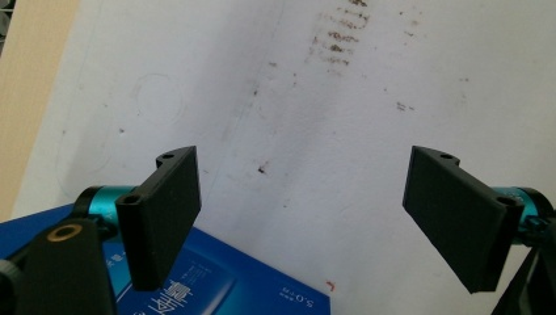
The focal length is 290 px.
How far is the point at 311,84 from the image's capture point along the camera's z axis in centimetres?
27.0

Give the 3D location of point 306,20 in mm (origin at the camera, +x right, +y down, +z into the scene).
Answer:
(26, -128, 265)

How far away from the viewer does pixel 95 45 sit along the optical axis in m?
0.295

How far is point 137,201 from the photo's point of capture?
0.069 meters

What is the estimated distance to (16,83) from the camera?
32.2 centimetres

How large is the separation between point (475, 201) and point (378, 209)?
0.207 m

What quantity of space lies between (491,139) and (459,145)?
0.088ft

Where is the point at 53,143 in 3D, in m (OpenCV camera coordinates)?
(-0.248, -0.015, 0.311)

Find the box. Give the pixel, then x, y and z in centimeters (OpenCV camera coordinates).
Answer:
(217, 281), at (-5.1, 10.3, 23.7)

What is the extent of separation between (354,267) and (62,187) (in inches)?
12.84

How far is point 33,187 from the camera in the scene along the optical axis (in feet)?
1.047

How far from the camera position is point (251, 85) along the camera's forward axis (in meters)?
0.277

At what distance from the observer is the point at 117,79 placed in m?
0.295

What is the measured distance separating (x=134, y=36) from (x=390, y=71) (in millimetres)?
255

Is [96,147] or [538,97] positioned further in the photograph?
[96,147]

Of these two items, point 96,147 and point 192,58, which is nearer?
point 192,58

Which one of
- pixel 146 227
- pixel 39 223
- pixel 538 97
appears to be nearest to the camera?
pixel 146 227

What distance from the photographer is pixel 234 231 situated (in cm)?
29.2
